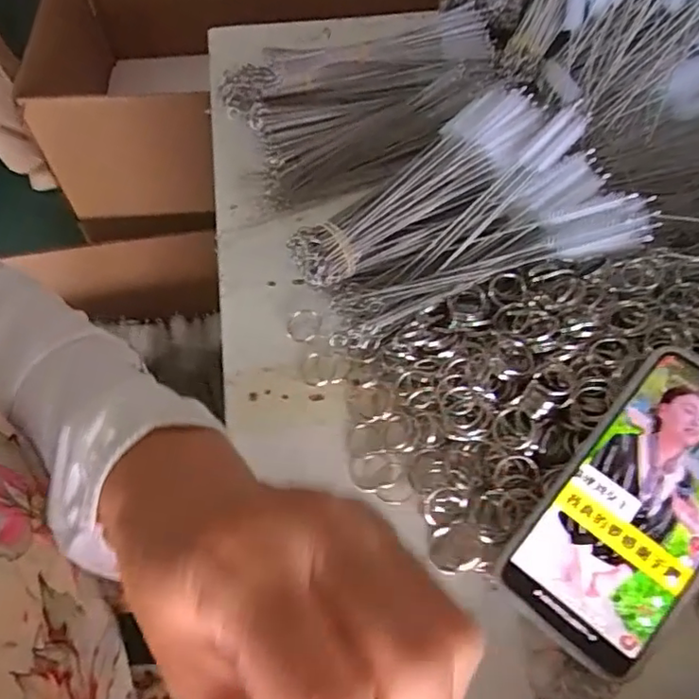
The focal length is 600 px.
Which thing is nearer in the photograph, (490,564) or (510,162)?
(490,564)

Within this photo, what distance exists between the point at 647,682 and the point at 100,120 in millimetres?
748

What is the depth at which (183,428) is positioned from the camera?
8.70 inches

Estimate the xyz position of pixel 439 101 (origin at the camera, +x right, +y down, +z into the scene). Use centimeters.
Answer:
(7.6, -20.9, 50.1)

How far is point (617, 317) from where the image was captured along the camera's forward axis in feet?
1.189

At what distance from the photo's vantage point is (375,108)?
0.513 metres

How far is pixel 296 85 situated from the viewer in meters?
0.520

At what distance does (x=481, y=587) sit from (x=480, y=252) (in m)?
0.212

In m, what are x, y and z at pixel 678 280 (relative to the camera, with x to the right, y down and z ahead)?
(0.205, -0.043, 0.373)

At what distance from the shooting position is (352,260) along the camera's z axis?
0.410m

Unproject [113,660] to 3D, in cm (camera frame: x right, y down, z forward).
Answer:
(-9.0, 11.8, 22.7)

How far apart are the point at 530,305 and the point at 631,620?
0.184m

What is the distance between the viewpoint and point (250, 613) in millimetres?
131

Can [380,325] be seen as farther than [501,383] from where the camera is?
Yes

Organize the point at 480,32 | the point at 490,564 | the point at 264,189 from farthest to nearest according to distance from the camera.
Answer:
the point at 480,32, the point at 264,189, the point at 490,564

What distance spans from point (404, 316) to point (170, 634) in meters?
0.267

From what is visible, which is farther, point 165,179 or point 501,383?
point 165,179

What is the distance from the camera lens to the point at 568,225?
395 mm

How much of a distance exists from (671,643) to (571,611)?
63mm

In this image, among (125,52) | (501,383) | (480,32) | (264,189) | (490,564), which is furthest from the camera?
(125,52)

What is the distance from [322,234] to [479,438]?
16.9cm

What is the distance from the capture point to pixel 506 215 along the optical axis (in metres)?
0.416

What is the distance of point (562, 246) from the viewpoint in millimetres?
392
